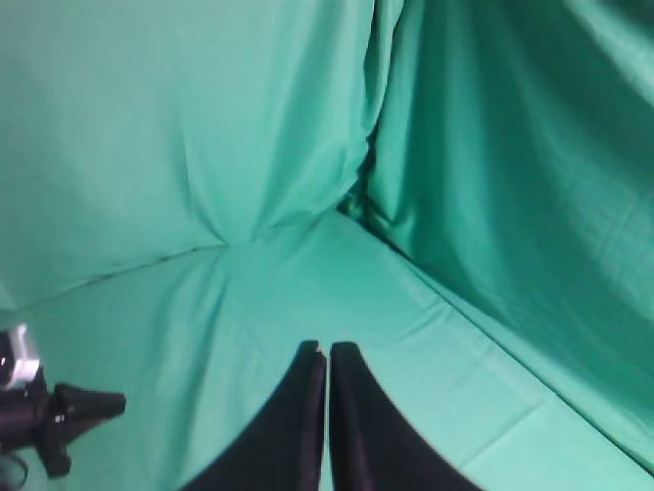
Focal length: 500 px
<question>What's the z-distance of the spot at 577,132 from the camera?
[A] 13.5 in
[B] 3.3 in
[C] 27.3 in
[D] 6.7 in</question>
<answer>C</answer>
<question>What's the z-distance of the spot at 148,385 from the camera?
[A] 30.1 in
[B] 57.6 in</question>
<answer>A</answer>
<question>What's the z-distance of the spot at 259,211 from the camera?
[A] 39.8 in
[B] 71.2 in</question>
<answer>A</answer>
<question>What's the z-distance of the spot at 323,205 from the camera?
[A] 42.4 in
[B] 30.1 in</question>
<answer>A</answer>
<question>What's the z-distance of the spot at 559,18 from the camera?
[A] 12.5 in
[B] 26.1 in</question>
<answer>B</answer>
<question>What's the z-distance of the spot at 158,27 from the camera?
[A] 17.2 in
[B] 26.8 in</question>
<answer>B</answer>
